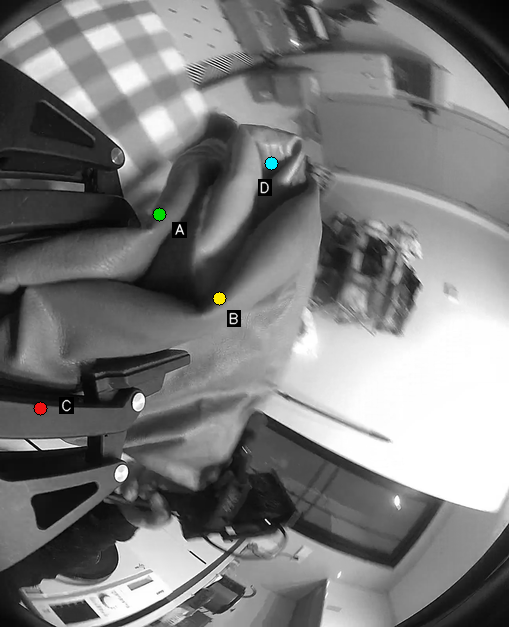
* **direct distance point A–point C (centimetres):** 6.9
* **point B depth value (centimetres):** 8.2
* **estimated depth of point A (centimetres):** 7.5
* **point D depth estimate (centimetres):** 8.8
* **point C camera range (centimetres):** 4.1
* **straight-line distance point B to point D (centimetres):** 6.2
